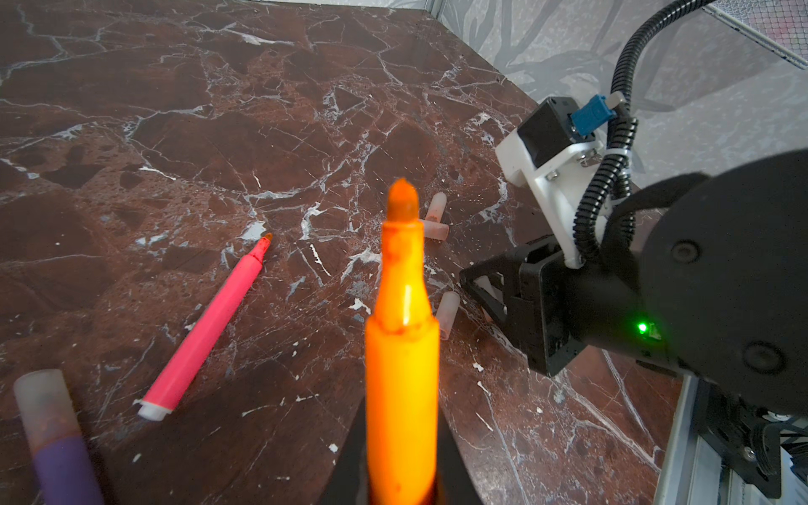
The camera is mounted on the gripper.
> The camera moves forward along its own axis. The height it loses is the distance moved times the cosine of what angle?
Approx. 39 degrees.
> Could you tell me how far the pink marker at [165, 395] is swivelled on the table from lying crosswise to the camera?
Approx. 77 degrees.
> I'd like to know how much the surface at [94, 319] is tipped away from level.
Approx. 0 degrees.
